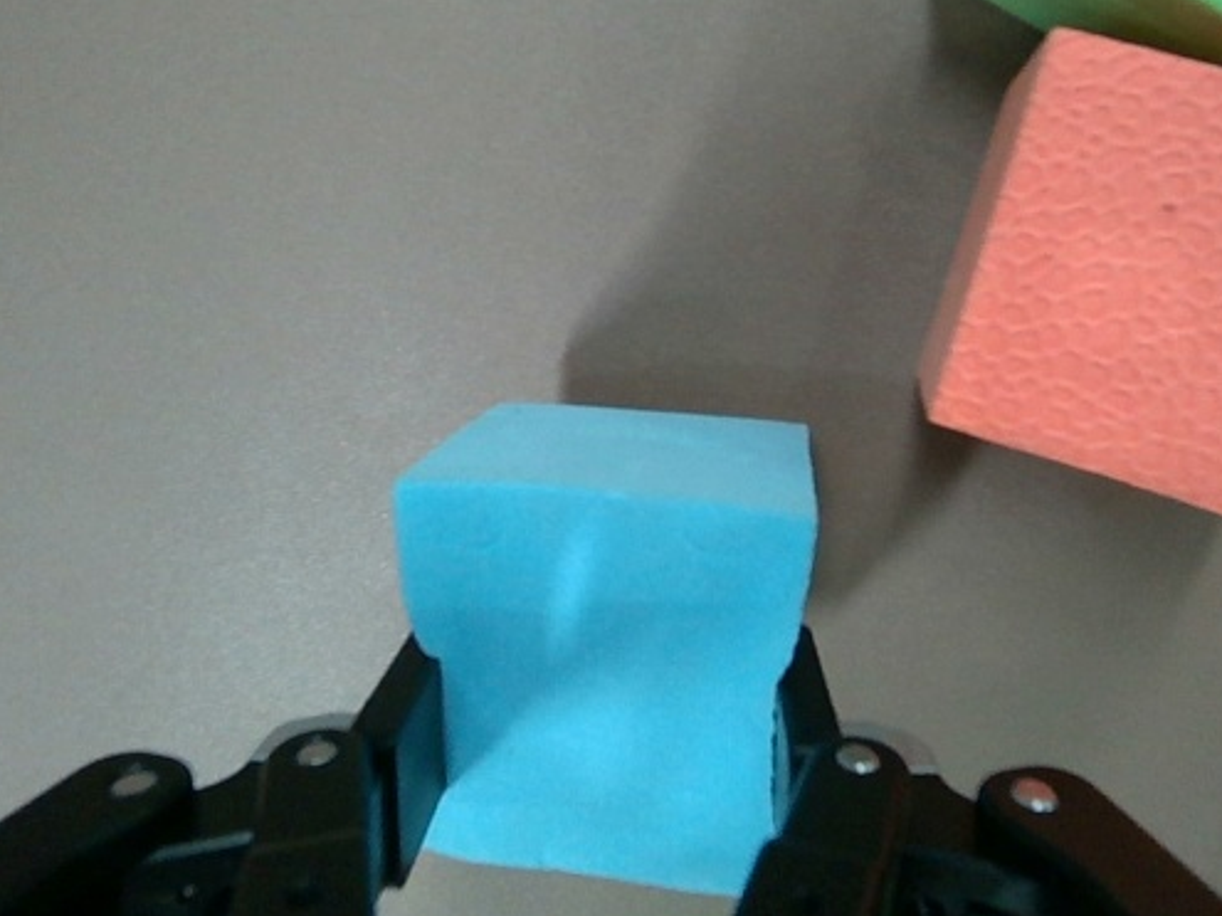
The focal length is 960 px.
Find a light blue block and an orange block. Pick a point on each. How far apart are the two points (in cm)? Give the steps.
Light blue block: at (606, 564), depth ≈ 13.4 cm
Orange block: at (1198, 295), depth ≈ 13.7 cm
Difference across the image ≈ 9.3 cm
Depth difference = 13.7 - 13.4 = 0.3 cm
Total distance = √(difference across the image² + depth difference²) = √(9.3² + 0.3²) = 9.3 cm
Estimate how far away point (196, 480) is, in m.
0.22
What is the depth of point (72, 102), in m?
0.21
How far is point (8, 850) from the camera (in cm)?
9.6
